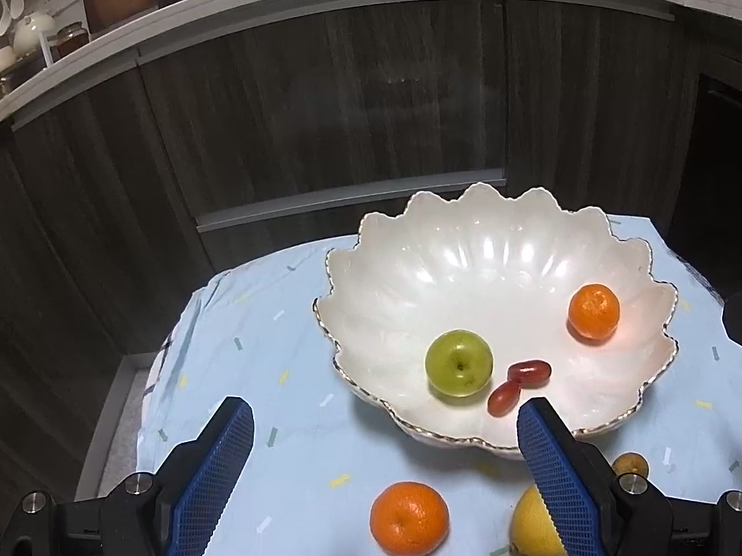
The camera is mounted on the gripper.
> Estimate the camera-relative 3D coordinates of the mandarin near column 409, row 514. Units: centimetres. Axes: x right, y down, z forward.
(1.4, 12.1, 20.1)
> If the camera's axes are x right, y down, z forward, what are the coordinates of the green apple relative to the camera, in centimetres?
(4.8, 4.2, 26.4)
